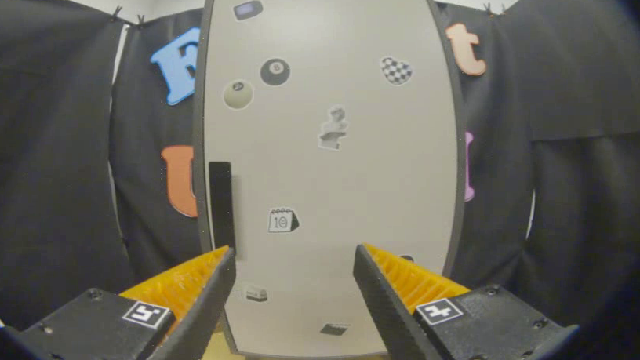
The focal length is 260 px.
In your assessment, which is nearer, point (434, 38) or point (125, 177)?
point (434, 38)

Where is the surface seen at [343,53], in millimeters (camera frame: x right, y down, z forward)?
(40, -211, 337)

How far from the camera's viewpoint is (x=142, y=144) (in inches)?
39.61

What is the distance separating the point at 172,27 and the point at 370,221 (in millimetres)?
1380

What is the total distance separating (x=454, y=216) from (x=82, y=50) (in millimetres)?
1604

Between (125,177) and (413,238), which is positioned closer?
(413,238)

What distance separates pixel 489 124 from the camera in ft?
3.042

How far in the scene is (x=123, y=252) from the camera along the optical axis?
1052mm

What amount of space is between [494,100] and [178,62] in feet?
4.762

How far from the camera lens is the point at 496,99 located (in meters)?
0.853

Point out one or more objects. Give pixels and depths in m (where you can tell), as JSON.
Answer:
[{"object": "dark vertical handle", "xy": [222, 205]}, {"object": "shoe cabinet", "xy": [326, 170], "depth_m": 0.363}]

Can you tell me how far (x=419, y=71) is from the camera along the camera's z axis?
13.27 inches

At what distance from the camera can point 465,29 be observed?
82.9cm

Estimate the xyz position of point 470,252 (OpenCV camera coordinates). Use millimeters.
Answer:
(727, 408, 1038)

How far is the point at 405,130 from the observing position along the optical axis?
351mm

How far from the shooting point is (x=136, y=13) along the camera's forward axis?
4.103 feet

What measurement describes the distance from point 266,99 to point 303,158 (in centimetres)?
11.5
